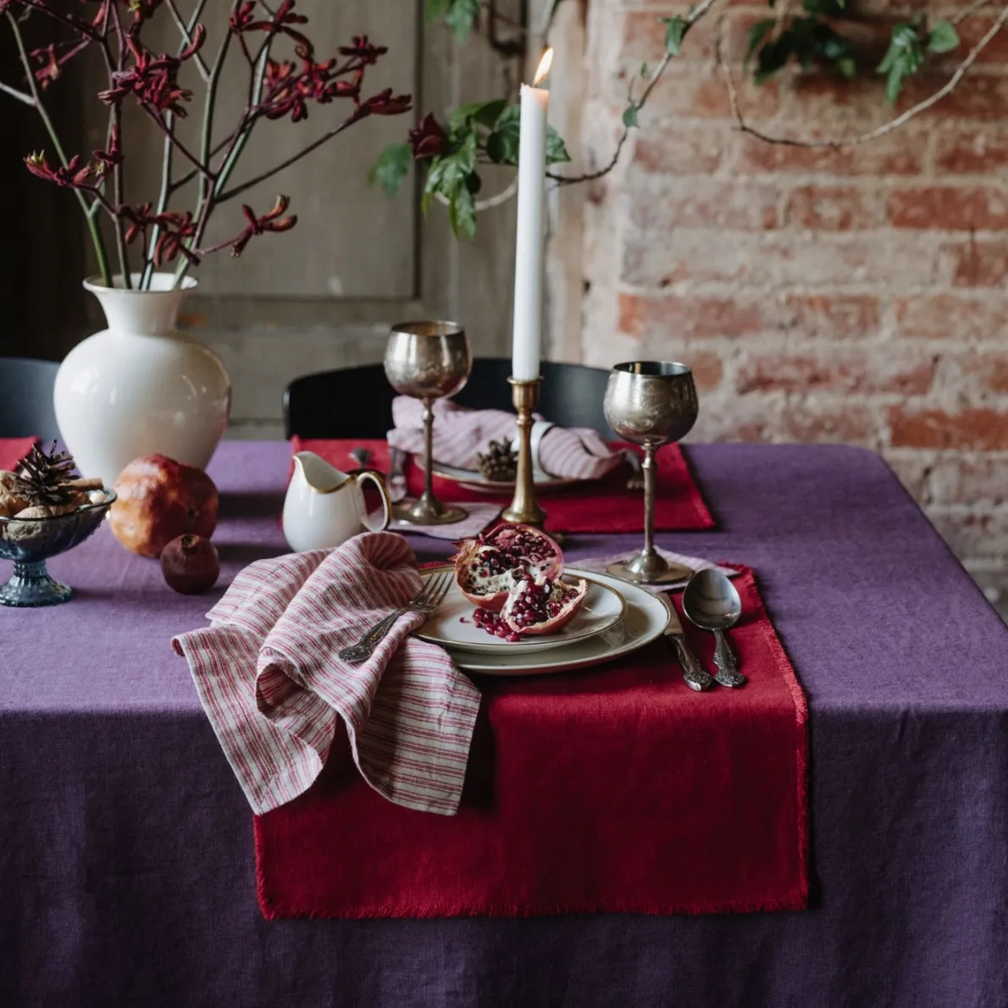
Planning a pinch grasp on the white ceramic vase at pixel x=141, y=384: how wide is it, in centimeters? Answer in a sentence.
The true width of the white ceramic vase at pixel x=141, y=384 is 18.2 cm.

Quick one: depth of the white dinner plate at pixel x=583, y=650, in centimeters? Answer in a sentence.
The white dinner plate at pixel x=583, y=650 is at a depth of 174.3 cm.

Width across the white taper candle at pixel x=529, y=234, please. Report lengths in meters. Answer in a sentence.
Width-wise, the white taper candle at pixel x=529, y=234 comes in at 0.022 m.

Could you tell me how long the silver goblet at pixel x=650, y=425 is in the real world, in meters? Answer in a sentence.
Physically, the silver goblet at pixel x=650, y=425 is about 0.209 m in length.

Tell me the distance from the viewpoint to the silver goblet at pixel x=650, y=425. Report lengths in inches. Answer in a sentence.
In camera coordinates, the silver goblet at pixel x=650, y=425 has a depth of 75.2 in.

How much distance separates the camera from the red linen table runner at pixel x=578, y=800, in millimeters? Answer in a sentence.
The distance from the camera to the red linen table runner at pixel x=578, y=800 is 1664 mm.

